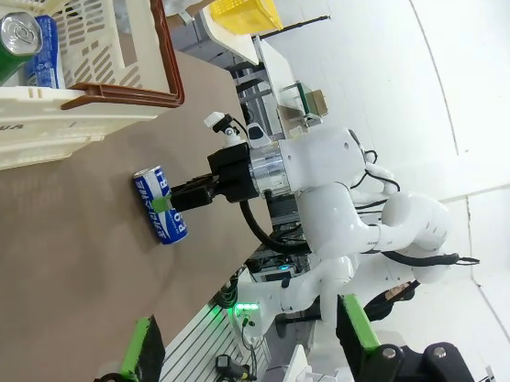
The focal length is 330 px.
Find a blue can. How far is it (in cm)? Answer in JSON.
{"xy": [151, 184], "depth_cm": 53.6}
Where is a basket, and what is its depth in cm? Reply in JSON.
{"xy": [248, 10], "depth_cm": 110.2}
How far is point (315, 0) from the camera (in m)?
3.74
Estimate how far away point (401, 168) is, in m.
3.88
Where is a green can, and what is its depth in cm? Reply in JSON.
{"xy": [13, 41], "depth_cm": 21.9}
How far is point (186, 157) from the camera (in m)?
0.73
